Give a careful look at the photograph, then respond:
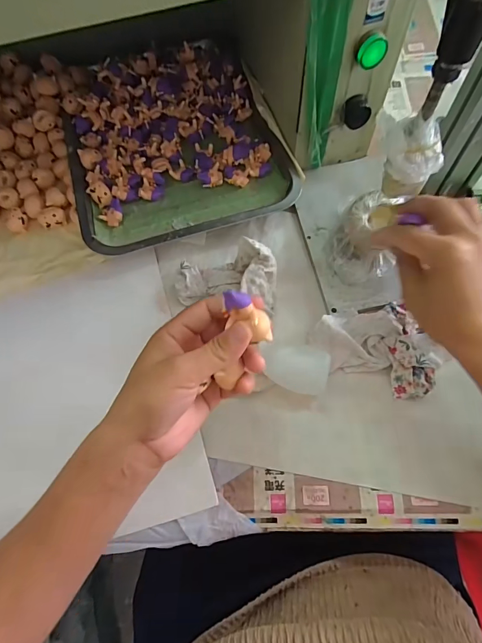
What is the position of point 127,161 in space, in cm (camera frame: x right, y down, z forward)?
(-14.5, -20.4, 46.7)

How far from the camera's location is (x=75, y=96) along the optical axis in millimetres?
480

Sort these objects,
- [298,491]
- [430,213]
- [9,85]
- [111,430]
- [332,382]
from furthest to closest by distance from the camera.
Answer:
1. [9,85]
2. [332,382]
3. [298,491]
4. [430,213]
5. [111,430]

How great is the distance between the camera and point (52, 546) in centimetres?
24.3

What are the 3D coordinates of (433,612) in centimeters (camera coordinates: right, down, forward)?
(18.0, 27.3, 34.2)

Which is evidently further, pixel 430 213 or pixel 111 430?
pixel 430 213

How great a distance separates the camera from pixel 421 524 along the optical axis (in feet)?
1.071

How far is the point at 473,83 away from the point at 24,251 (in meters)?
0.492

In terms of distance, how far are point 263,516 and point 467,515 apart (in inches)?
7.12

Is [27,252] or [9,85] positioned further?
[9,85]

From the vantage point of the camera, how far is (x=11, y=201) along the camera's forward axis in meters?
0.444

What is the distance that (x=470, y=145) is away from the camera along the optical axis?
1.216ft

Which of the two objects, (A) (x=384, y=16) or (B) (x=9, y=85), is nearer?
(A) (x=384, y=16)

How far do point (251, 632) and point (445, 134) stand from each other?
488 millimetres

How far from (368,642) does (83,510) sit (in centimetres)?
24.3

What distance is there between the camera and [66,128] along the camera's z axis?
477 millimetres

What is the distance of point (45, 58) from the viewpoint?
1.652 feet

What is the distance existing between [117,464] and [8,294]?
0.283 m

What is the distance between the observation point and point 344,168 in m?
0.456

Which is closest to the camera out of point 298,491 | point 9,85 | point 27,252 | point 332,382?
point 298,491

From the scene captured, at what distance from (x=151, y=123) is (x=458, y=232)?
39.8 cm

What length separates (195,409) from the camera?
0.280 meters

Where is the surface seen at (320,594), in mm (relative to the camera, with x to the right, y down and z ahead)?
(75, 258, 345)
